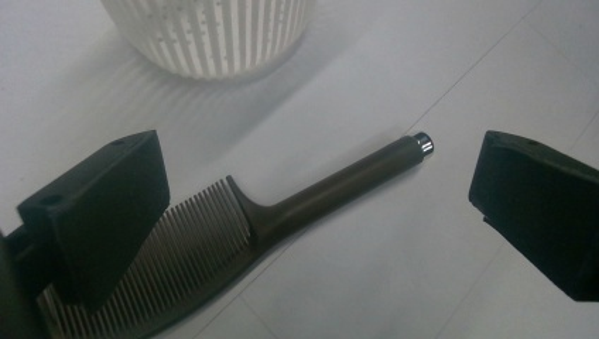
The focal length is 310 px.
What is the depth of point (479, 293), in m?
0.180
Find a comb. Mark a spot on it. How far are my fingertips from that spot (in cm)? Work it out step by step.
Where the fingertips would meet: at (313, 156), depth ≈ 10.8 cm
Comb: at (212, 236), depth ≈ 15.7 cm
Ahead = object depth - fingertip depth = 15.7 - 10.8 = 4.9 cm
Right of the fingertips ≈ -4.9 cm
Down from the fingertips ≈ 3.9 cm
Straight-line distance = sqrt(ahead^2 + right^2 + down^2) = sqrt(4.9^2 + (-4.9)^2 + 3.9^2) = 8.0 cm
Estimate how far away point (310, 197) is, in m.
0.163
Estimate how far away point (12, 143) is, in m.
0.159
